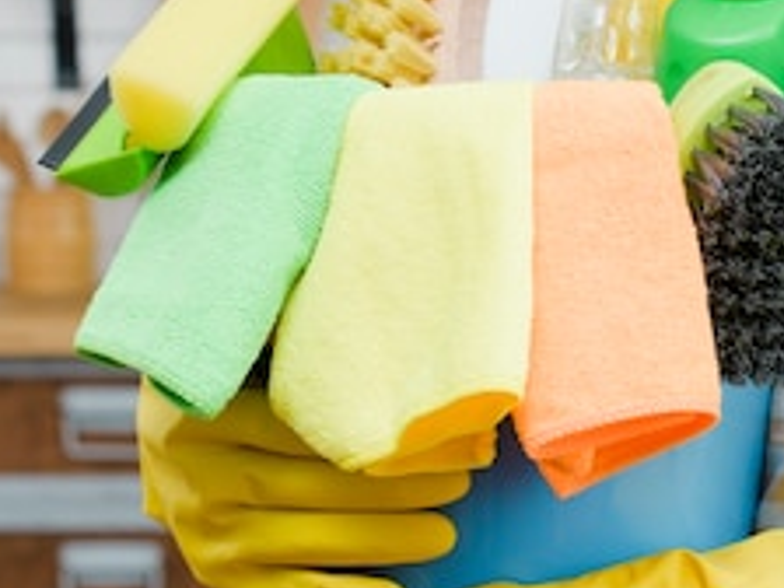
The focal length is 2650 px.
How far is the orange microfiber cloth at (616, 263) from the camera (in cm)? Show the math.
Endpoints: (577, 80), (577, 493)
Actual span: about 12.8 cm
Span in the image = 493 - 80 = 413 px
Distance = focal length * actual span / span in the image = 2650 * 12.8 / 413 = 82.1 cm
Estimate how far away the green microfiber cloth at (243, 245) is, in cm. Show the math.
Endpoints: (340, 75), (174, 405)
Actual span: about 11.7 cm
Span in the image = sqrt((340 - 174)^2 + (405 - 75)^2) = 369 px
Distance = focal length * actual span / span in the image = 2650 * 11.7 / 369 = 84.0 cm
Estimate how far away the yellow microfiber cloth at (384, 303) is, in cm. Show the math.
Endpoints: (416, 88), (394, 476)
Actual span: about 12.0 cm
Span in the image = sqrt((416 - 394)^2 + (476 - 88)^2) = 389 px
Distance = focal length * actual span / span in the image = 2650 * 12.0 / 389 = 81.7 cm
